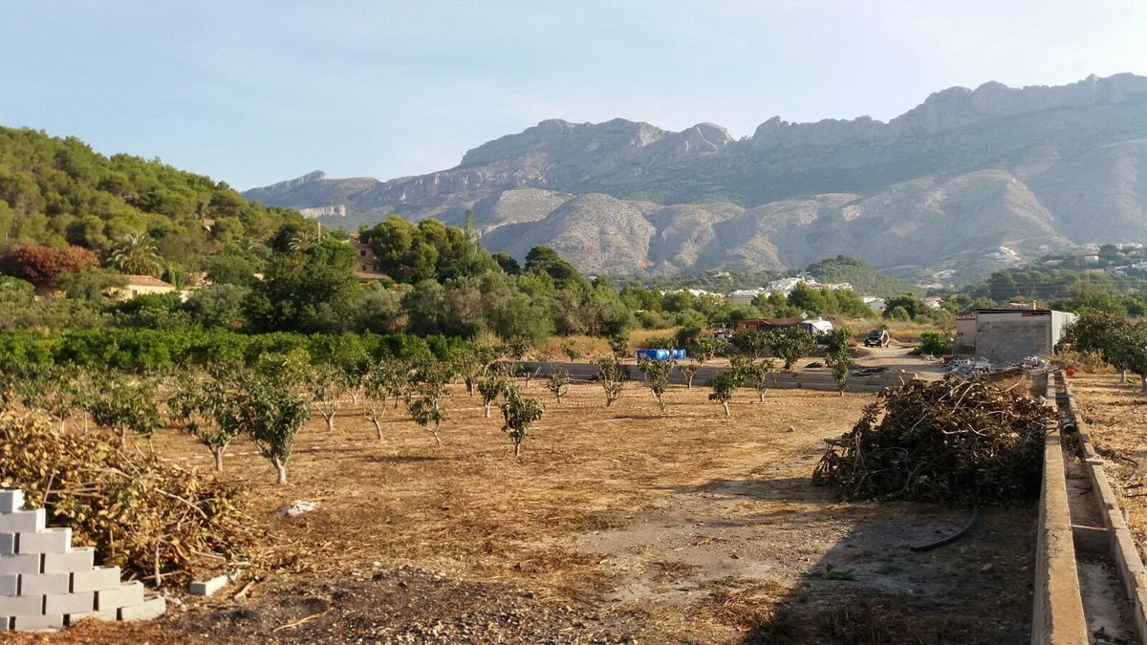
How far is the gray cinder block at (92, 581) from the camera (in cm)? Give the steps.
Opposite edges: (70, 581), (121, 577)
Actual size ≈ 39.1 cm
Size in pixels = √((121 - 70)² + (581 - 577)²) = 51 px
Focal length ≈ 890 px
Depth = focal length · actual size / size in pixels = 890 · 39.1 / 51 = 682.3 cm
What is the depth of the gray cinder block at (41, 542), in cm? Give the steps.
Opposite edges: (17, 541), (71, 540)
Actual size ≈ 40.5 cm
Size in pixels = √((71 - 17)² + (541 - 540)²) = 54 px
Depth = focal length · actual size / size in pixels = 890 · 40.5 / 54 = 667.5 cm
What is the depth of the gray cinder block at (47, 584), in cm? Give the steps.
Opposite edges: (19, 585), (69, 583)
Actual size ≈ 37.4 cm
Size in pixels = √((69 - 19)² + (585 - 583)²) = 50 px
Depth = focal length · actual size / size in pixels = 890 · 37.4 / 50 = 665.7 cm
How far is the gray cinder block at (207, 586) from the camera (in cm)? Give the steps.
Opposite edges: (188, 590), (231, 580)
Actual size ≈ 37.8 cm
Size in pixels = √((231 - 188)² + (590 - 580)²) = 44 px
Depth = focal length · actual size / size in pixels = 890 · 37.8 / 44 = 764.6 cm
